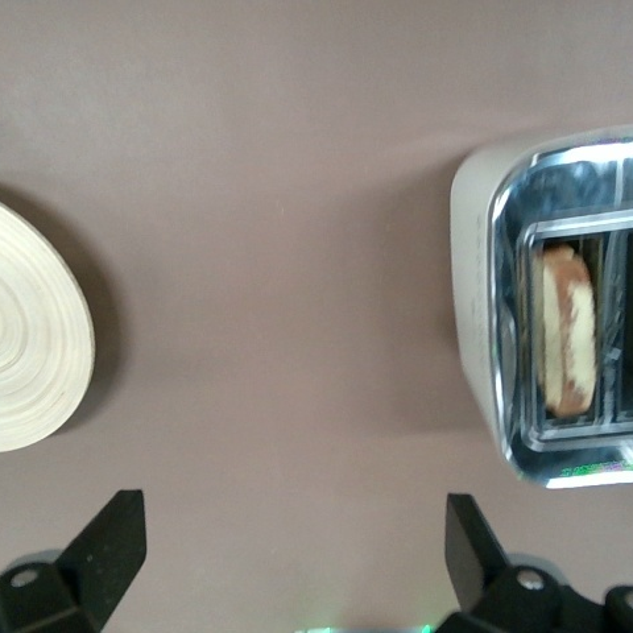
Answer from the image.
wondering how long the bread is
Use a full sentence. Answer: Judging from the image, the bread is about 12.3 centimetres long.
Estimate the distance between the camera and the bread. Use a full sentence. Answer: Along the camera's viewing axis, the bread is 32.5 centimetres out.
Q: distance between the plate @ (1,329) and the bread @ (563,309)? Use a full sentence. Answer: The real-world distance between the plate @ (1,329) and the bread @ (563,309) is approximately 53.7 centimetres.
